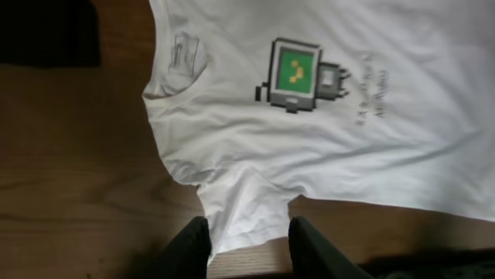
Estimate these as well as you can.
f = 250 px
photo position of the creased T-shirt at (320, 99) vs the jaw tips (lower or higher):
Higher
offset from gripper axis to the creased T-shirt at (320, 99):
Right: 0.113 m, then down: 0.046 m
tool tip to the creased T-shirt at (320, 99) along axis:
0.314 m
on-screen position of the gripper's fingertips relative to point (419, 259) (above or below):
Above
